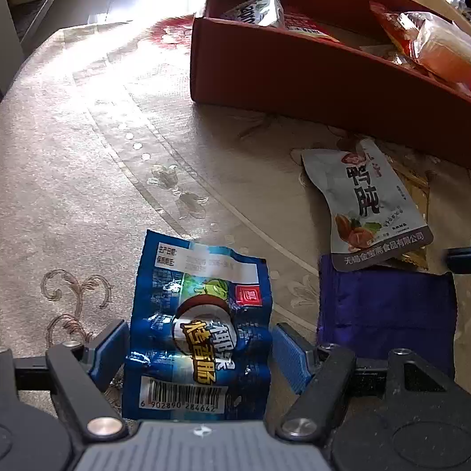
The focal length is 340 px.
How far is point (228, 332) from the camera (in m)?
0.132
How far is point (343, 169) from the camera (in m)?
0.173
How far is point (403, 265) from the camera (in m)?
0.165
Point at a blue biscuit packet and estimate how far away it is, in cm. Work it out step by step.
Pixel: (199, 336)
Edge pixels: (131, 323), (271, 342)
Span in pixels = √((271 - 131)² + (342 - 323)²) = 141 px
Actual span ≈ 5.8 cm
Depth = focal length · actual span / span in pixels = 340 · 5.8 / 141 = 14.0 cm
